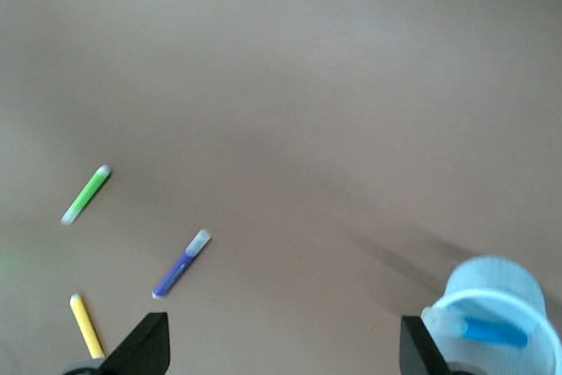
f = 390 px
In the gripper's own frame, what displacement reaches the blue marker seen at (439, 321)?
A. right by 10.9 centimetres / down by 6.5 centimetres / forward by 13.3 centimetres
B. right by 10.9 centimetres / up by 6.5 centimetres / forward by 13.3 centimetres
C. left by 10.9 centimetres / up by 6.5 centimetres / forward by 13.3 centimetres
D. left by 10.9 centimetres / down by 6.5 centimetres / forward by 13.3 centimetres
A
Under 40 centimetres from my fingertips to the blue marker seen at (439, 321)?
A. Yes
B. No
A
